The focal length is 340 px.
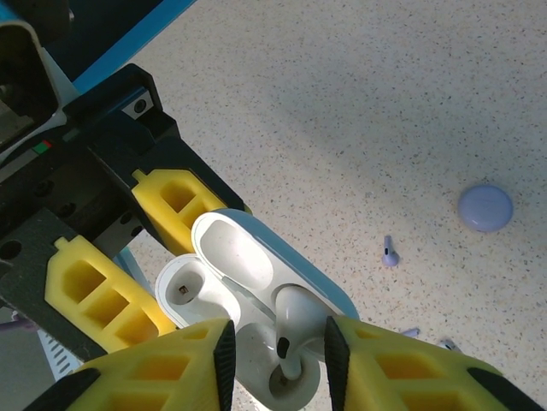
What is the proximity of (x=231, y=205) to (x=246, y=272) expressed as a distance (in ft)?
0.100

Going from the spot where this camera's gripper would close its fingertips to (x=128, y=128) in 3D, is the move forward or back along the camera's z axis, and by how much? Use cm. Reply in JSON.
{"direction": "forward", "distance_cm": 3.3}

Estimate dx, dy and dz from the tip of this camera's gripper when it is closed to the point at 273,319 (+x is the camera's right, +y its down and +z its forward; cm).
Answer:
(-0.2, -0.1, 0.9)

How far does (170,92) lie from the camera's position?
1.721ft

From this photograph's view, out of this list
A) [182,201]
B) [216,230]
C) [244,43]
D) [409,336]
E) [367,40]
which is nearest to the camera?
[216,230]

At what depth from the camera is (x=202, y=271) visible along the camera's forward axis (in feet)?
0.350

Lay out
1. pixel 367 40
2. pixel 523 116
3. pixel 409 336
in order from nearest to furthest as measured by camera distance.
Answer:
1. pixel 409 336
2. pixel 523 116
3. pixel 367 40

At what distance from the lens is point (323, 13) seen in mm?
488

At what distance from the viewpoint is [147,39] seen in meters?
0.583

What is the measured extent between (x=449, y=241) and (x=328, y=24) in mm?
344

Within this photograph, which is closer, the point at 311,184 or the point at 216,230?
the point at 216,230

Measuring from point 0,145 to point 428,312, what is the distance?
0.358 metres

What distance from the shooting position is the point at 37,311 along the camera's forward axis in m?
0.096

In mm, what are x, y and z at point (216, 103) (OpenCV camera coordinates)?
(-86, -156, 492)

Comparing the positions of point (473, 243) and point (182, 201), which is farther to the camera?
point (473, 243)

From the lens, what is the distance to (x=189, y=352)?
69 millimetres

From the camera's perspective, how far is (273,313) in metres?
0.102

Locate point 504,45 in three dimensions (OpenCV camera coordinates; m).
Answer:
(0.276, -0.196, 0.398)

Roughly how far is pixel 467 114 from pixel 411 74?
85 millimetres

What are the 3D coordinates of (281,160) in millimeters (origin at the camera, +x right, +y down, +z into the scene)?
(9, -63, 435)

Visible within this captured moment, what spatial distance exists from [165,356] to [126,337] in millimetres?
40

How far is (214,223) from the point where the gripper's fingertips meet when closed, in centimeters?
3.6

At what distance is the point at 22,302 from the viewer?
96 millimetres

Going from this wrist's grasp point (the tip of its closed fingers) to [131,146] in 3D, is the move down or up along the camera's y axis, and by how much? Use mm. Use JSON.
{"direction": "up", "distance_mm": 57}

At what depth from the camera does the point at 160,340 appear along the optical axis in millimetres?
75

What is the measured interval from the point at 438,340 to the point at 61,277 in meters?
0.338
